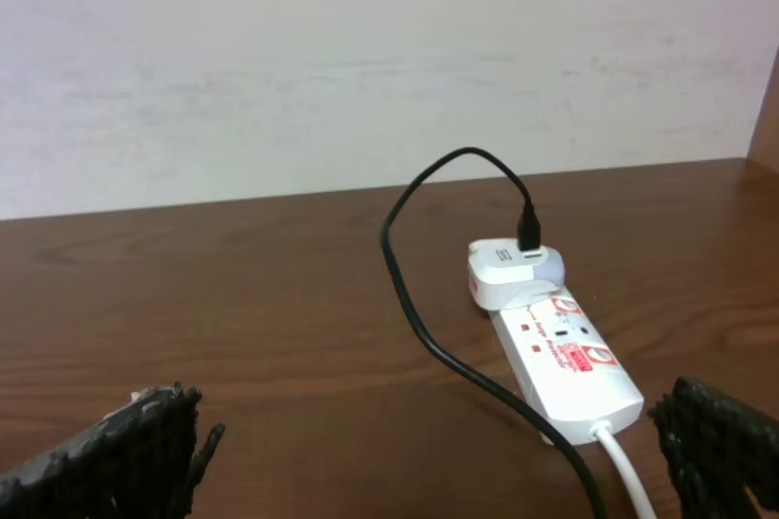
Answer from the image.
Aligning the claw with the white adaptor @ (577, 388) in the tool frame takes 9 cm to the right and 12 cm down.
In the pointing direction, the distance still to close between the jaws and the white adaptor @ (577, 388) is 15 cm.
